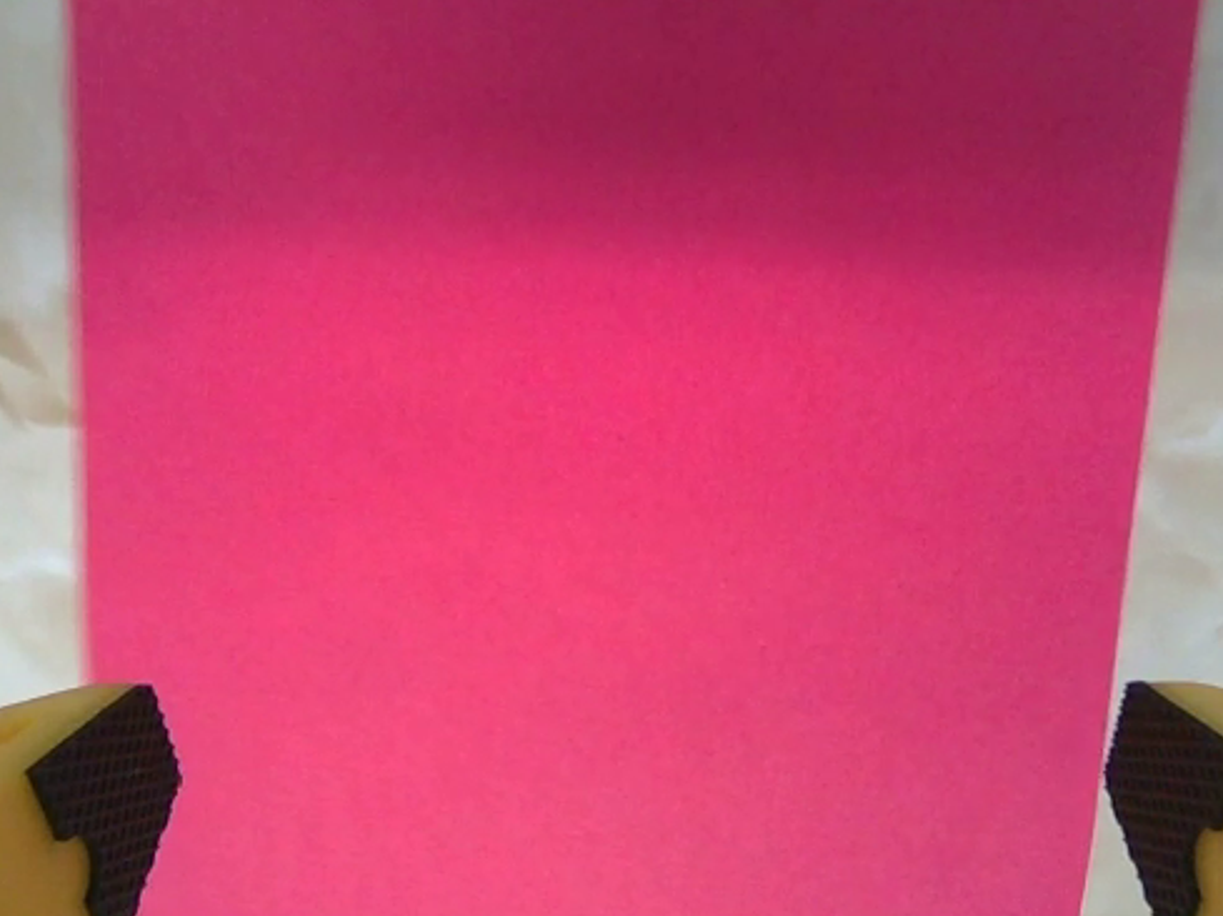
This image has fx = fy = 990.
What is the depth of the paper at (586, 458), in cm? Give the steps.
Real size ≈ 18.8 cm
Edges: (87, 442), (1134, 477)
Size in the image = √((1134 − 87)² + (477 − 442)²) = 1048 px
Distance from the camera = focal length × real size ÷ size in the image = 990 × 18.8 ÷ 1048 = 17.8 cm
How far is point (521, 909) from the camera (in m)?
0.188
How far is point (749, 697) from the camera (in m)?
0.179
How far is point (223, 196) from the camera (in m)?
0.172
